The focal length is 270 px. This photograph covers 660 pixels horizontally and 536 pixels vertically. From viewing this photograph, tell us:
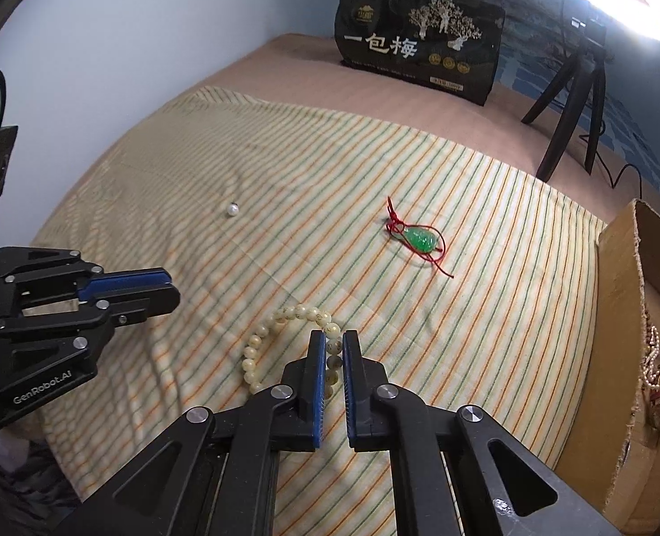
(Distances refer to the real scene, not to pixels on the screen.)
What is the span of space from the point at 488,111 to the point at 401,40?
0.494 ft

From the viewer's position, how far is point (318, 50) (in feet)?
1.259

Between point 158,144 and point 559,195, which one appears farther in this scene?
point 158,144

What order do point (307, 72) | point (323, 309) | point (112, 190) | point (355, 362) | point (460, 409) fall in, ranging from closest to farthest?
point (460, 409)
point (355, 362)
point (323, 309)
point (112, 190)
point (307, 72)

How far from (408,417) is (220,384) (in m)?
0.115

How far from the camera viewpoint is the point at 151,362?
0.479 ft

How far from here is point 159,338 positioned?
0.505 feet

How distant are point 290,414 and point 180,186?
229 millimetres

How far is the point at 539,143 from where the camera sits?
23.6 centimetres

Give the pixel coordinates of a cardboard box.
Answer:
[642,328]

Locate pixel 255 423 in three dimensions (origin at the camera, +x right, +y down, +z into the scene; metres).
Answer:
(-0.020, 0.042, 0.064)

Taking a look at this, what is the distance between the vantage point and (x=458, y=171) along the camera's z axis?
0.203m

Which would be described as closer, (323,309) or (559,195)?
(323,309)

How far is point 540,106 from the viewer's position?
0.224 metres

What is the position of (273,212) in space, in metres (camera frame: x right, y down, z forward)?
(-0.041, -0.040, 0.195)

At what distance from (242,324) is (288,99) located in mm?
272

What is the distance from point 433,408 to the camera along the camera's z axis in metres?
0.071

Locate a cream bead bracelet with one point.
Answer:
(290, 317)

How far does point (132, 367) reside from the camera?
0.145 m
